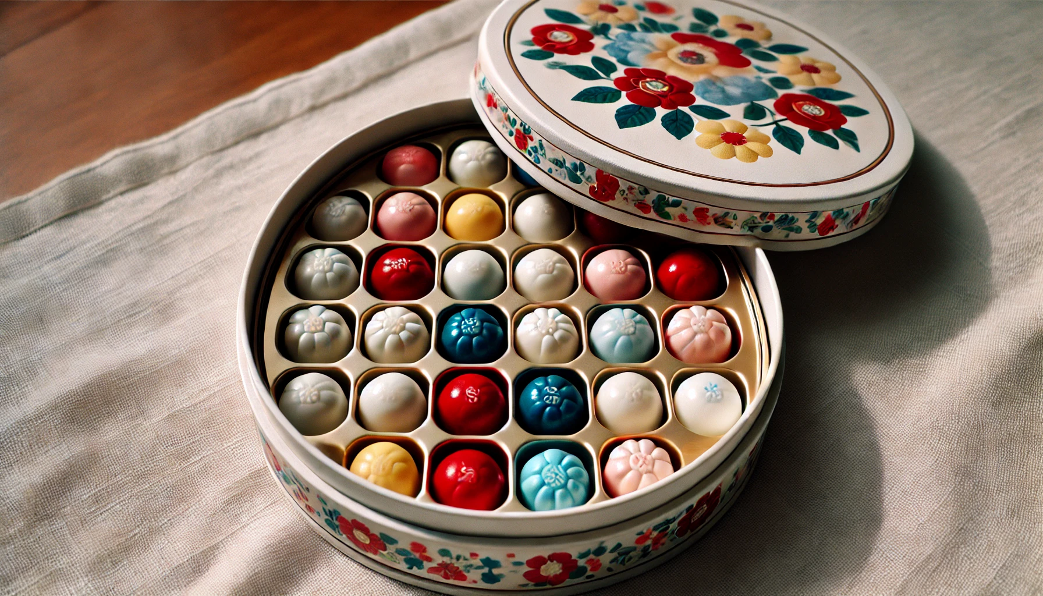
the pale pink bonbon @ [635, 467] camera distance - 392 mm.
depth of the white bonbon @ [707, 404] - 410 mm.
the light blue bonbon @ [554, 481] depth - 386 mm.
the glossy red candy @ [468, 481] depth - 385 mm.
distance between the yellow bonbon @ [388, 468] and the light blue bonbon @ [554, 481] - 61 mm.
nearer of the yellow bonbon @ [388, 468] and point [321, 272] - The yellow bonbon @ [388, 468].
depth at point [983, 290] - 494 mm.
